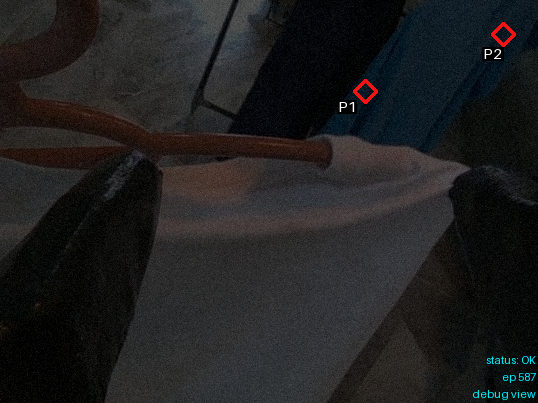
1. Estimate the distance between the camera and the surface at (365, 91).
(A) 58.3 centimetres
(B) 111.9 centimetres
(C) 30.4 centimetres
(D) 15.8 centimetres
(A)
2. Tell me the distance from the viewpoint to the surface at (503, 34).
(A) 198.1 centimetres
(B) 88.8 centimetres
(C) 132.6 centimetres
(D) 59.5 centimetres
(D)
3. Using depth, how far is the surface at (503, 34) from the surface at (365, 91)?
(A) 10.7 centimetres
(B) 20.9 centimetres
(B)
